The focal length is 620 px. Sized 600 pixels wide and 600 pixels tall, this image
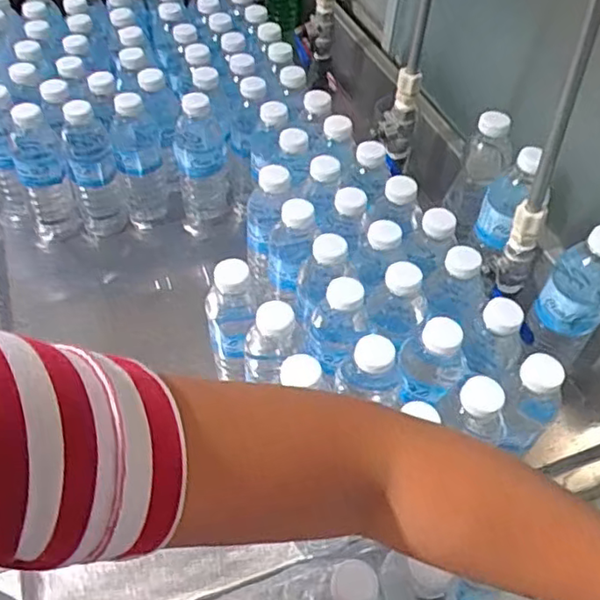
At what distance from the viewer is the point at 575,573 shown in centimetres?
32.4

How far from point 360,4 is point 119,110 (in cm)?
78.4

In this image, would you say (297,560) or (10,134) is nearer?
(297,560)

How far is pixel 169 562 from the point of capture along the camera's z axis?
0.56 metres

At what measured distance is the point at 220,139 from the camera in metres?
0.81

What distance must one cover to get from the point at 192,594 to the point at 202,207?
0.48 meters

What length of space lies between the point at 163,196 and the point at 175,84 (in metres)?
0.19

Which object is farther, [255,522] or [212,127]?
[212,127]

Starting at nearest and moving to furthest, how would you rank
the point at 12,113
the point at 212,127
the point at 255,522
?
the point at 255,522, the point at 12,113, the point at 212,127

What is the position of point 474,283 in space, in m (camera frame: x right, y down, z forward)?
(0.171, -0.016, 0.611)

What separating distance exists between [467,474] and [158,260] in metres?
0.58

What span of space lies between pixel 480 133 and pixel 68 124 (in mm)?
478

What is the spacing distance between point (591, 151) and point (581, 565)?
2.616 ft

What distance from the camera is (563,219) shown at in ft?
2.65

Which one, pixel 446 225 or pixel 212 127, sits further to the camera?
pixel 212 127

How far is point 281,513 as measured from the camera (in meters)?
0.30

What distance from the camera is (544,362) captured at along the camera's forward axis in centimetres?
49.2

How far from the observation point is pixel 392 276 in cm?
54.6

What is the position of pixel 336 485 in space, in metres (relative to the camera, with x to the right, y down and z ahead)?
(0.018, 0.091, 0.304)

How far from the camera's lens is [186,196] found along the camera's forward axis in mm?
826

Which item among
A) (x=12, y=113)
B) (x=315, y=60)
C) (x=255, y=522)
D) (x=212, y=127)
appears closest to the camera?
(x=255, y=522)

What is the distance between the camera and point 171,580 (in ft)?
1.79

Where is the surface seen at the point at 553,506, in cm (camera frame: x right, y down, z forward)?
(13.5, 11.0, 33.1)
